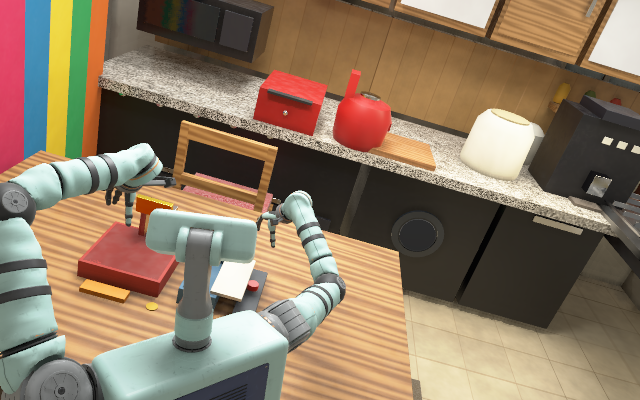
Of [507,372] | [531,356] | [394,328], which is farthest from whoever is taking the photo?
[531,356]

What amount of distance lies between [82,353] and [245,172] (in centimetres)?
182.9

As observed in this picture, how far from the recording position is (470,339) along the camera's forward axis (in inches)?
123.69

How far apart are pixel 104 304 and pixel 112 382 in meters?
0.809

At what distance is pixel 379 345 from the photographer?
1.699m

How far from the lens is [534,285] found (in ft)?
10.642

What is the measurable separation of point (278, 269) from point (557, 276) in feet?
6.885

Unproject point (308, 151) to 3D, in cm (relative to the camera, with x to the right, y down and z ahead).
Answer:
(-6.7, -28.4, 298.5)

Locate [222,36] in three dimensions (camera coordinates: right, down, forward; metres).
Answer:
(-0.578, -0.969, 3.018)

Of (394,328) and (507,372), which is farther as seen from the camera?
(507,372)

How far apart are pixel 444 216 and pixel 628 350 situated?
1720mm

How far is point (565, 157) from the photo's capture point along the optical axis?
3.021 metres

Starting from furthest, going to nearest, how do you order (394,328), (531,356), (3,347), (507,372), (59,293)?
(531,356)
(507,372)
(394,328)
(59,293)
(3,347)

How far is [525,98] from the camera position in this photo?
11.939 ft

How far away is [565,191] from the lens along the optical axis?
3.112m

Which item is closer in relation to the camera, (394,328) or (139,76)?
(394,328)

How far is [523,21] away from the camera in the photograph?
3122mm

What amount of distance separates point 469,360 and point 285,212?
6.340 feet

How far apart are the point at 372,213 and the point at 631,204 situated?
1.705 metres

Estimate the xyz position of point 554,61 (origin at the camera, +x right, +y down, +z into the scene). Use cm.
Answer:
(167.1, -98.7, 362.8)

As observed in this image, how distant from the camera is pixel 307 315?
113.1cm

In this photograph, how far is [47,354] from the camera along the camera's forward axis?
30.14 inches

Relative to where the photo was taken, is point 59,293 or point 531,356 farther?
point 531,356
